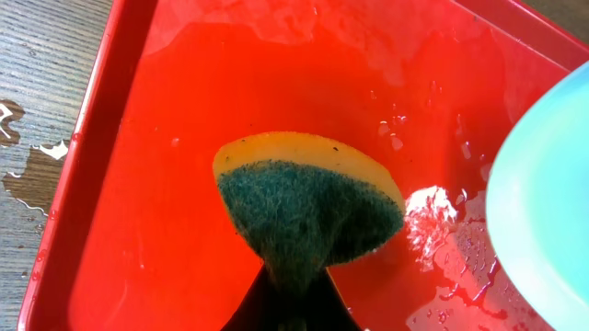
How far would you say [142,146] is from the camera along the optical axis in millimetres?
152

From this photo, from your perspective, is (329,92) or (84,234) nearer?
(84,234)

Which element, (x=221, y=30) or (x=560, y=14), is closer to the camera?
(x=221, y=30)

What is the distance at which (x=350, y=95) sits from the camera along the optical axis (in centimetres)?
19.1

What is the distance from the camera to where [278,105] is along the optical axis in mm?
175

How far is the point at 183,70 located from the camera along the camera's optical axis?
0.517 feet

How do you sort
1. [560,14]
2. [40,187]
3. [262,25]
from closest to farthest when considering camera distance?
1. [40,187]
2. [262,25]
3. [560,14]

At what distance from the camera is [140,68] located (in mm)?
150

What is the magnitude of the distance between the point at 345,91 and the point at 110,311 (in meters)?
0.179

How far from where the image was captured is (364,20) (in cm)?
19.3

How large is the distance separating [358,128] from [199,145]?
99 millimetres

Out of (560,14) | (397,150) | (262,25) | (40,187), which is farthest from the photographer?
(560,14)

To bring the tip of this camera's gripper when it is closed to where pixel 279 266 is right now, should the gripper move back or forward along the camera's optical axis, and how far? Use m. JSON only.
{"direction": "back", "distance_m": 0.026}

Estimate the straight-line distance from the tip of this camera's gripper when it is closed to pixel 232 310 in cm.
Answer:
9.6

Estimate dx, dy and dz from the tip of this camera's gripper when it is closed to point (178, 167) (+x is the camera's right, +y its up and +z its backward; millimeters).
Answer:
(-61, 33, -63)

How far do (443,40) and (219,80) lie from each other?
0.535 ft

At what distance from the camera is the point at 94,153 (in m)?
0.138

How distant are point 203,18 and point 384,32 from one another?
11.5 cm

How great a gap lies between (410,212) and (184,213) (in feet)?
0.490

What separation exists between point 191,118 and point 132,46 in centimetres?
4.3

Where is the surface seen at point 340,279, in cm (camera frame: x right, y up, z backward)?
(3.0, -7.3, -19.3)

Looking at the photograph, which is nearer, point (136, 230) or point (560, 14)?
point (136, 230)

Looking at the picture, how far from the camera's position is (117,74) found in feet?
0.460

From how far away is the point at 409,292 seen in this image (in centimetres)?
21.1

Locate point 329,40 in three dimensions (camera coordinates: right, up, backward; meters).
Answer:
(0.021, 0.078, -0.185)

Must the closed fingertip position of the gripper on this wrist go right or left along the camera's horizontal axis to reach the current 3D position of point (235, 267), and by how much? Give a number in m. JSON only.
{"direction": "left", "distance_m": 0.033}

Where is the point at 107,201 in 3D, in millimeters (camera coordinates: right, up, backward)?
(-93, -18, -148)
